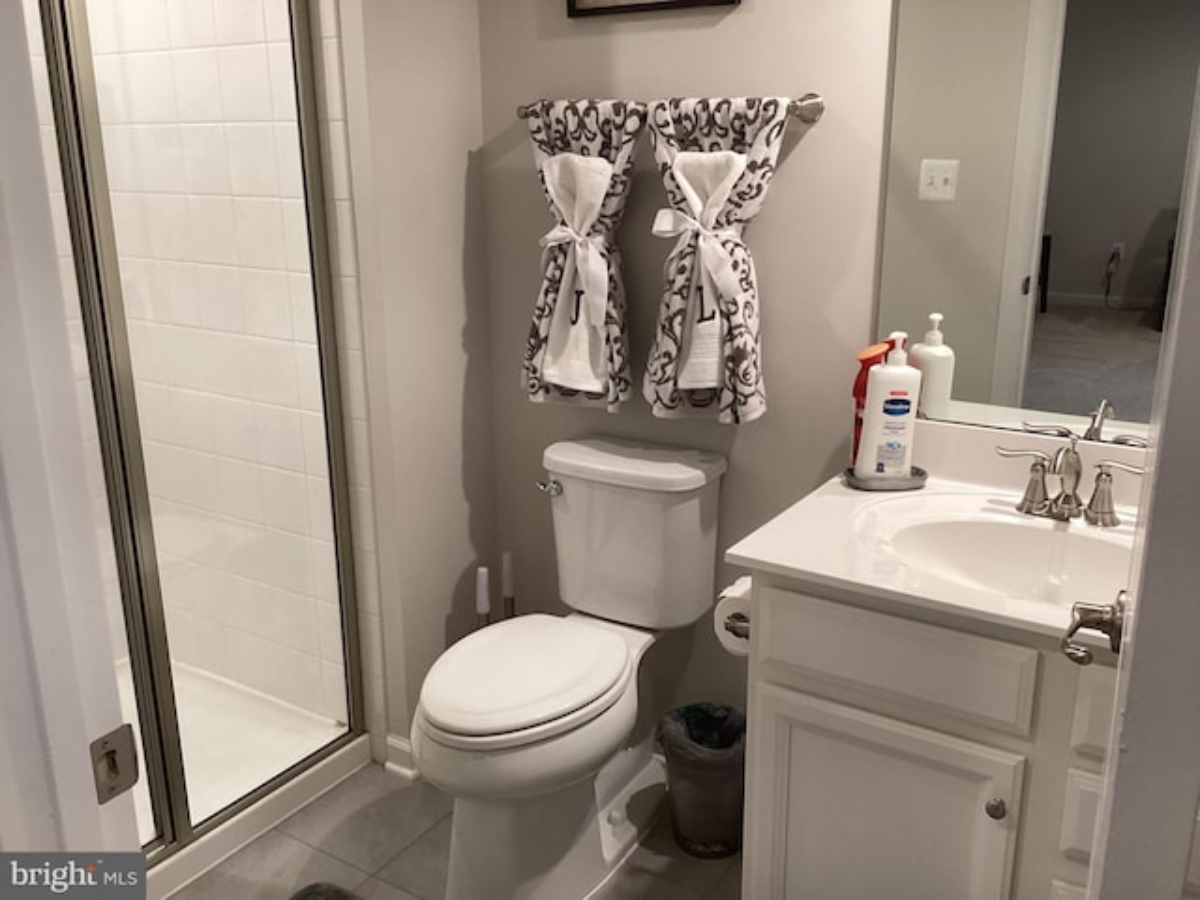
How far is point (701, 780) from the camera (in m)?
2.203
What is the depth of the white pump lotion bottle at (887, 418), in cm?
185.9
